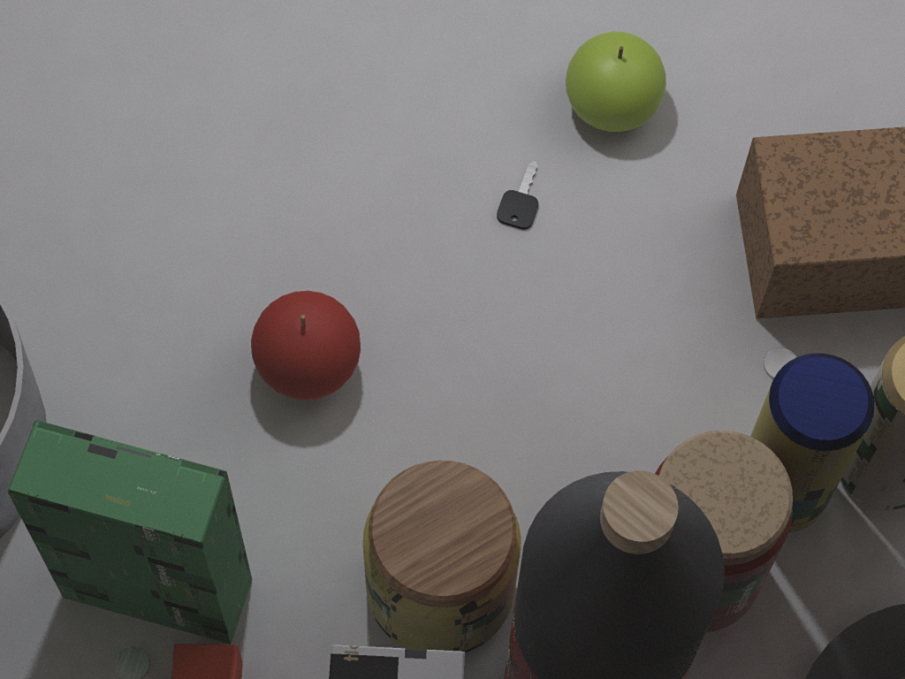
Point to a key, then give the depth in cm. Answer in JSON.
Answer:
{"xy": [520, 203], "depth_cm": 123.7}

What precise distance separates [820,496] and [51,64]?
20.97 inches

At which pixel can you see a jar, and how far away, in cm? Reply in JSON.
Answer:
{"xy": [441, 557], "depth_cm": 104.6}

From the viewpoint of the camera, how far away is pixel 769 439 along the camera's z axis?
3.498 ft

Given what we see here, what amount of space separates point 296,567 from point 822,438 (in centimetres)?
30.0

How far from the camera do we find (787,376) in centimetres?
105.1

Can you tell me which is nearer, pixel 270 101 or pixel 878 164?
pixel 878 164

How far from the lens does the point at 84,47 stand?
127.9 centimetres

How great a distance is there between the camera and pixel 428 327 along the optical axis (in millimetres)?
1206

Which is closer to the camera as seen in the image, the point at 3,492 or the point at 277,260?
the point at 3,492

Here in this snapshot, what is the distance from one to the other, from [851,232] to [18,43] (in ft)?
1.694

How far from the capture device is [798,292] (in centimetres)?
118.2

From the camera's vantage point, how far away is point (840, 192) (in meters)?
1.167

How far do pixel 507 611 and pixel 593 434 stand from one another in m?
0.122

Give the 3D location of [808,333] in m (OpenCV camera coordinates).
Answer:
(0.206, -0.003, 1.209)

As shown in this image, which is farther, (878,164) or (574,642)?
(878,164)

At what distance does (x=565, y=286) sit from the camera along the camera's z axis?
121.8cm

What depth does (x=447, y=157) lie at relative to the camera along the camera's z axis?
49.29 inches

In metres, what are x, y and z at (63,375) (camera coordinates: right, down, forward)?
(-0.222, 0.020, 1.190)
